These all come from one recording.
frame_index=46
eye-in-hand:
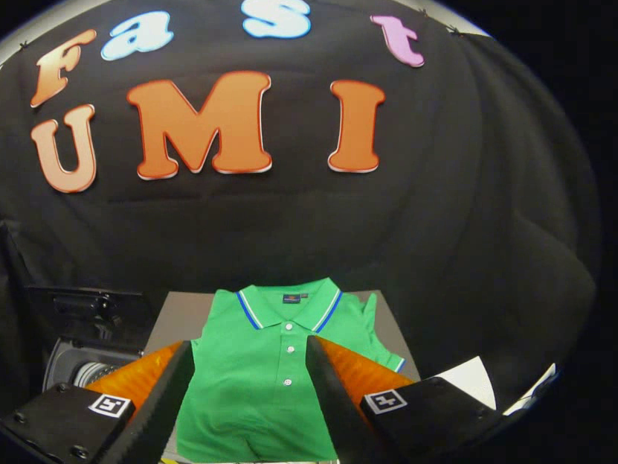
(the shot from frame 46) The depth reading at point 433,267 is 1030 mm.
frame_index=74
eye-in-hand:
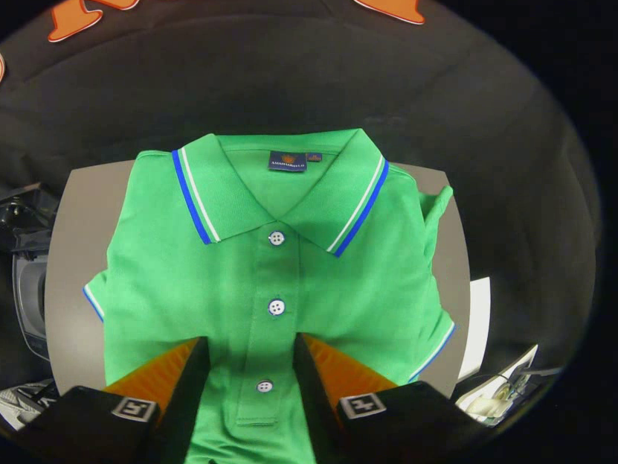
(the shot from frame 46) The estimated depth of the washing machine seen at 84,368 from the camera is 327 mm.
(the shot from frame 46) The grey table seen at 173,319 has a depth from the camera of 301 mm.
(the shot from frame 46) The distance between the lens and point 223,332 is 292 mm.
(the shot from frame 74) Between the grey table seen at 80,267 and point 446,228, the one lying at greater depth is point 446,228.
